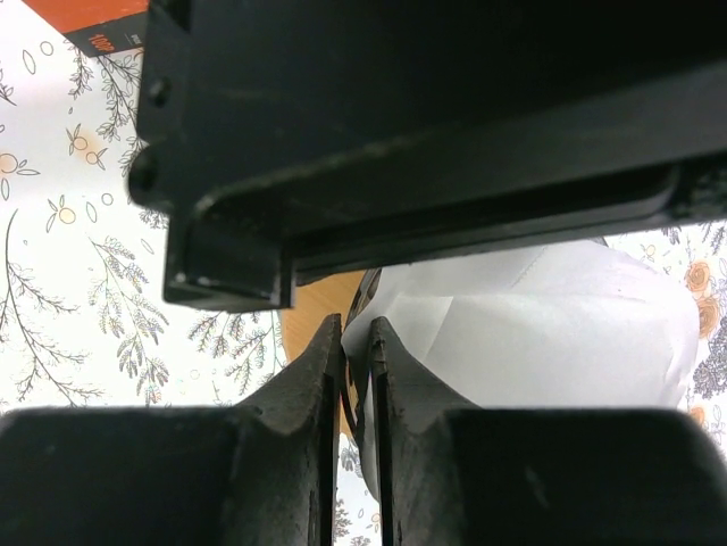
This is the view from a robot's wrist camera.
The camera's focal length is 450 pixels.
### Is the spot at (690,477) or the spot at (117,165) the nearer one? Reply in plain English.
The spot at (690,477) is closest.

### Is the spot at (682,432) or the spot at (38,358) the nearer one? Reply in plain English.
The spot at (682,432) is closest.

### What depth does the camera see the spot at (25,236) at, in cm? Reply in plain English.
About 24.0 centimetres from the camera.

